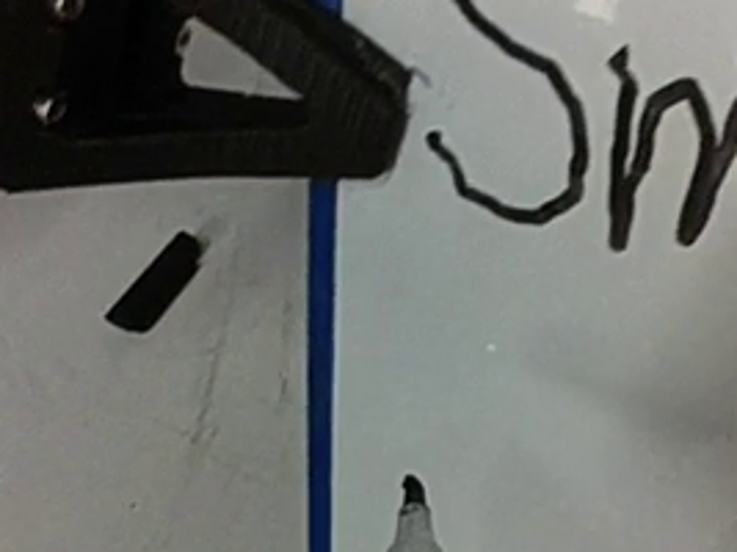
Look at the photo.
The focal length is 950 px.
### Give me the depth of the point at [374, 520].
~202 mm

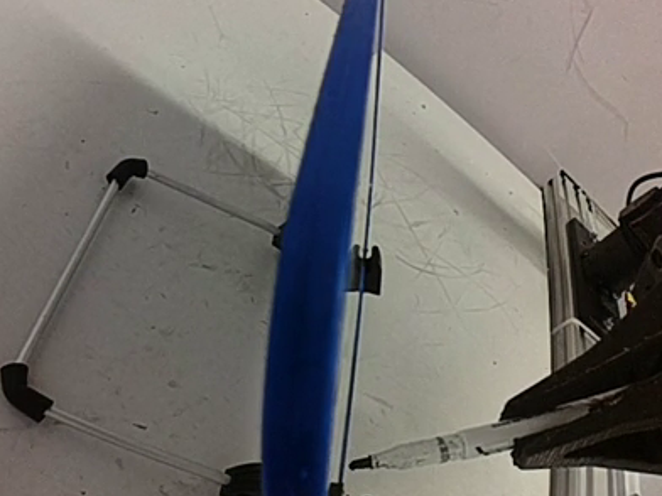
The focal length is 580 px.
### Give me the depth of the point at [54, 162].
~281 mm

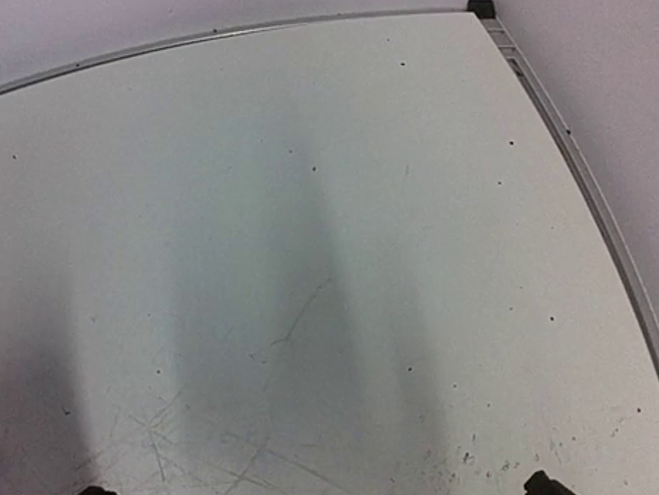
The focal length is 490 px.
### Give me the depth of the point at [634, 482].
~249 mm

